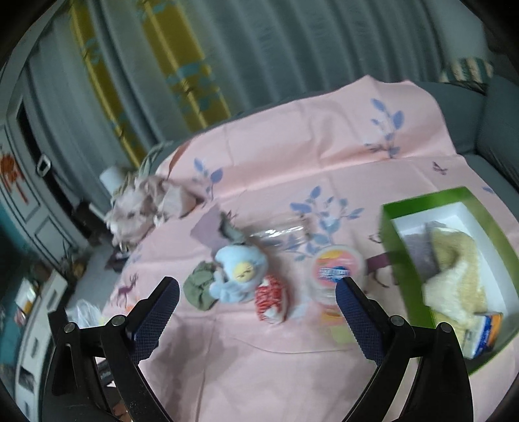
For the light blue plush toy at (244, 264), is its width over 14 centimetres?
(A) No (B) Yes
A
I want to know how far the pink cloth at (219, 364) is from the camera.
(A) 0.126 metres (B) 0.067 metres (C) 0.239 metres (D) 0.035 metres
C
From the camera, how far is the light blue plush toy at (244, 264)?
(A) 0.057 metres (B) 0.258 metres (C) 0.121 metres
B
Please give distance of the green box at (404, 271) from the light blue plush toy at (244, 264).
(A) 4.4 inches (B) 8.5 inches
B
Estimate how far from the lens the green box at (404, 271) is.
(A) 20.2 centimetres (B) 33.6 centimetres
A
